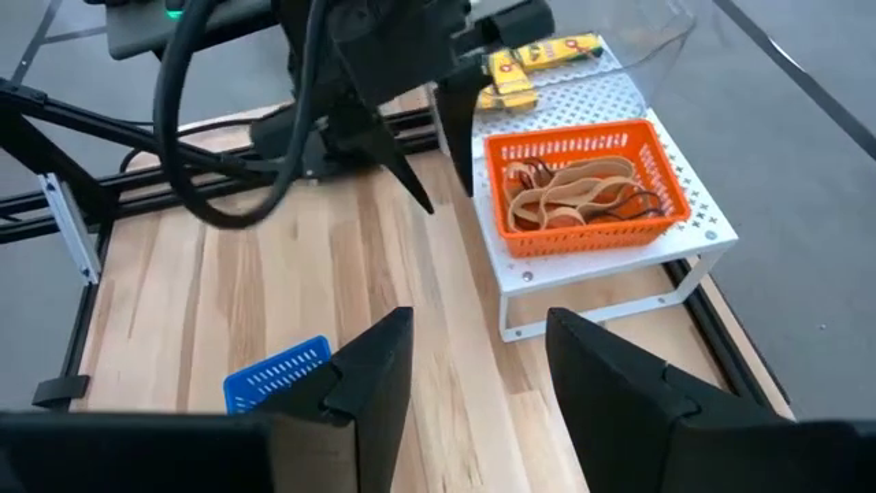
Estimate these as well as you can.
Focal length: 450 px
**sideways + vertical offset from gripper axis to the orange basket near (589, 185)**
Right 12.8 centimeters, down 3.4 centimeters.

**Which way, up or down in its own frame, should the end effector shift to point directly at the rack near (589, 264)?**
Down.

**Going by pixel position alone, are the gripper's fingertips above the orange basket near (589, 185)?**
No.

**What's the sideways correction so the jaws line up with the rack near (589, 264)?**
Right 12.3 centimeters.

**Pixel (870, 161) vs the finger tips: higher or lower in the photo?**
Higher.

